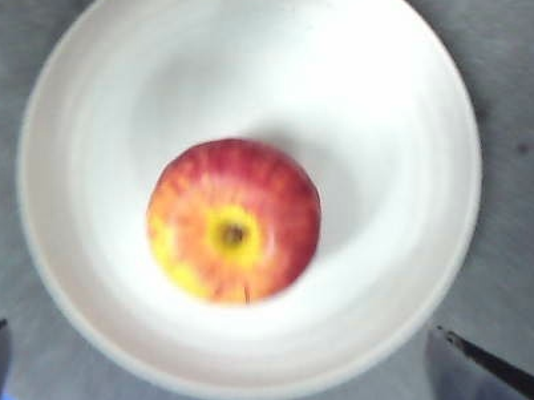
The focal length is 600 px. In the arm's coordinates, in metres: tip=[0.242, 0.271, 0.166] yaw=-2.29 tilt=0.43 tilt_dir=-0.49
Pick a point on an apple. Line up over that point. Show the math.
Apple: at (234, 210)
Where the gripper would land: (255, 301)
Offset right in the image: about -0.008 m
Offset up in the image: about 0.035 m
Image right, in the arm's axes = (cos(yaw), sin(yaw)) = (cos(-2.29), sin(-2.29)) = (-0.659, -0.752)
Image up, in the arm's axes = (-sin(yaw), cos(yaw)) = (0.752, -0.659)
Move = offset right * image right + offset up * image up = -0.008 * (-0.659, -0.752) + 0.035 * (0.752, -0.659) = (0.032, -0.017) m
Goal = tip + move = (0.242, 0.271) + (0.032, -0.017) = (0.274, 0.254) m
Length of the move = sqrt(0.032^2 + (-0.017)^2) = 0.036 m
Lined up before the move (within 0.02 m)? 0.036 >= 0.02, so no
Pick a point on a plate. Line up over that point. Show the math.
Plate: at (278, 44)
Where the gripper would land: (255, 301)
Offset right in the image: about 0.008 m
Offset up in the image: about 0.117 m
Image right, in the arm's axes = (cos(yaw), sin(yaw)) = (cos(-2.29), sin(-2.29)) = (-0.659, -0.752)
Image up, in the arm's axes = (-sin(yaw), cos(yaw)) = (0.752, -0.659)
Move = offset right * image right + offset up * image up = 0.008 * (-0.659, -0.752) + 0.117 * (0.752, -0.659) = (0.083, -0.083) m
Goal = tip + move = (0.242, 0.271) + (0.083, -0.083) = (0.325, 0.188) m
Length of the move = sqrt(0.083^2 + (-0.083)^2) = 0.117 m
Lined up before the move (within 0.02 m)? 0.117 >= 0.02, so no
